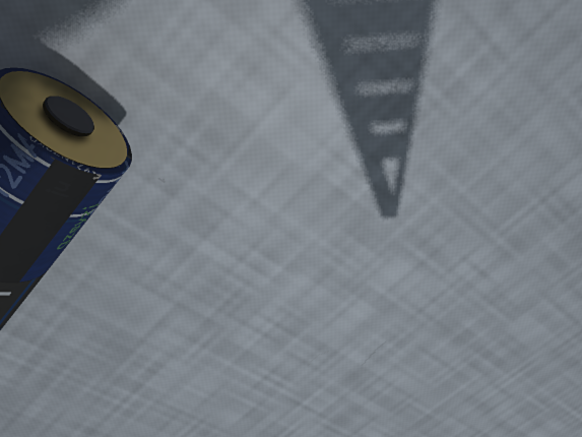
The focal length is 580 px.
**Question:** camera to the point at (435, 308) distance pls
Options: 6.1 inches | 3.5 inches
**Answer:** 6.1 inches

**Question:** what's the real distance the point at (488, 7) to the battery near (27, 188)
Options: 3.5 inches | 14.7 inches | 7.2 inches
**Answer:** 3.5 inches

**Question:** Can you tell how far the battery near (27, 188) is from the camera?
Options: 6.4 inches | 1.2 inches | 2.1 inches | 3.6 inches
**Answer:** 3.6 inches

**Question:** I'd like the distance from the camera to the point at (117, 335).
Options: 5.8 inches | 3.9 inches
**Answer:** 5.8 inches

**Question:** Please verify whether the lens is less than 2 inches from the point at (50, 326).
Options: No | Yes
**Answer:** No

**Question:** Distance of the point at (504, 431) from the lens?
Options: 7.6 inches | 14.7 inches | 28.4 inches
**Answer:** 7.6 inches

